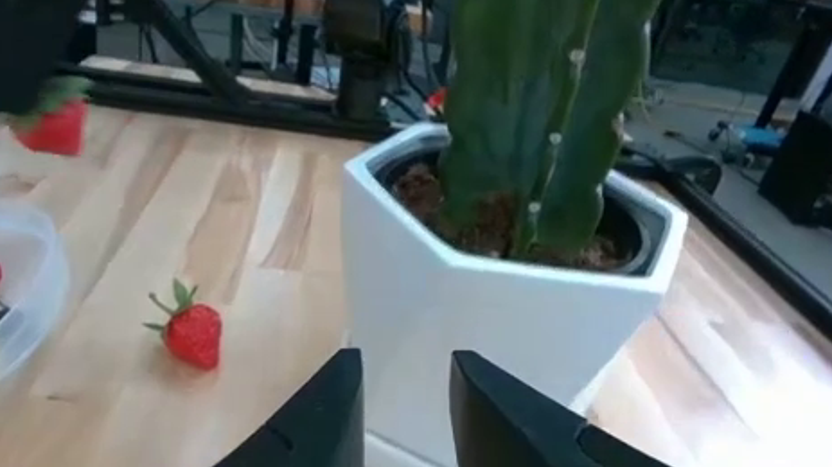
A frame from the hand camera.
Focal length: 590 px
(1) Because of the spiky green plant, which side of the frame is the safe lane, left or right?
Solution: left
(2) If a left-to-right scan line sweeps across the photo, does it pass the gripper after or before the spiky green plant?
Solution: before
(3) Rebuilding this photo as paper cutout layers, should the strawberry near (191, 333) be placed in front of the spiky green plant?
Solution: no
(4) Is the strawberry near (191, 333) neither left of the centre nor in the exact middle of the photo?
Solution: no
